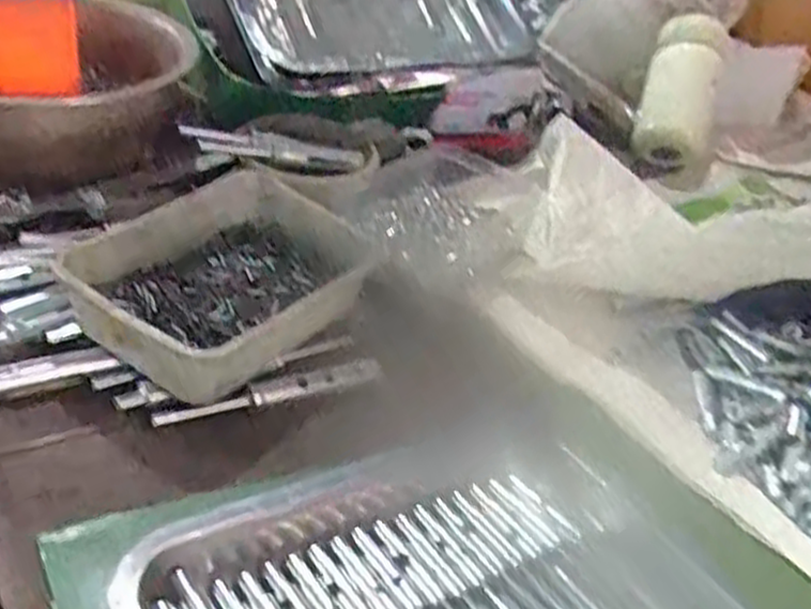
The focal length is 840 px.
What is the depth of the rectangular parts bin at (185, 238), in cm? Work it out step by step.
Edge pixels: (97, 344), (353, 229)
Real size ≈ 17.4 cm
Size in pixels = √((353 − 97)² + (344 − 229)²) = 281 px
Distance from the camera = focal length × real size ÷ size in pixels = 840 × 17.4 ÷ 281 = 52.0 cm
